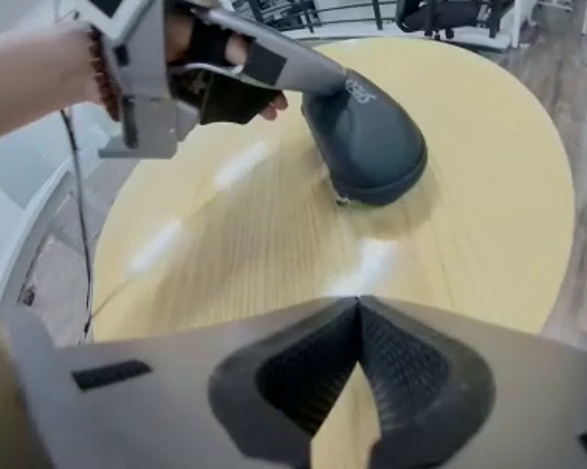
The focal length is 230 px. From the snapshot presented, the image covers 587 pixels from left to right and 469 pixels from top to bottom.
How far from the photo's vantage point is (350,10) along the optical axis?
2.251 metres

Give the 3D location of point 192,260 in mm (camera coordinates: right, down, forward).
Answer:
(-83, 23, 199)

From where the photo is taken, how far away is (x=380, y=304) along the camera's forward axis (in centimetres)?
10.7

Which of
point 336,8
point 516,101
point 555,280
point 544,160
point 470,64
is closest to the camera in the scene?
point 555,280

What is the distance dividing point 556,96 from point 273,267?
1877 millimetres

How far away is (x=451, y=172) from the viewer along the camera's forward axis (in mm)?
137

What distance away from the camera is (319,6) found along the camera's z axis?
2.570 metres

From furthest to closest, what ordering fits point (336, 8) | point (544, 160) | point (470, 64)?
point (336, 8) > point (470, 64) > point (544, 160)

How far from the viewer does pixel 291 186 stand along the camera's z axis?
0.637ft

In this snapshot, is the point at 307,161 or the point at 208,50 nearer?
the point at 208,50

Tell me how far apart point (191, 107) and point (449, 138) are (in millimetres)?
192

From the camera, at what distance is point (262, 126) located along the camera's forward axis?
0.266 metres

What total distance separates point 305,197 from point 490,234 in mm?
133

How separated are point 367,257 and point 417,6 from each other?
1.936 meters

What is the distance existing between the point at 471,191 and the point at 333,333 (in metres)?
0.124

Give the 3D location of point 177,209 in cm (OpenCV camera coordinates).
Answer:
(-12.2, -2.2, 24.6)

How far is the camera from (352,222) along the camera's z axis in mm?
157

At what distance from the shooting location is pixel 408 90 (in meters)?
0.198

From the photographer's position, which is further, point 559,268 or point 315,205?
point 315,205

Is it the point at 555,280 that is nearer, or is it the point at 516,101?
the point at 555,280

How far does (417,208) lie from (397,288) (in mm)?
56

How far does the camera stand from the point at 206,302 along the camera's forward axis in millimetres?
174

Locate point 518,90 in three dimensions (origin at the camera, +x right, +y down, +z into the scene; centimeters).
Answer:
(21.9, -13.6, 13.3)
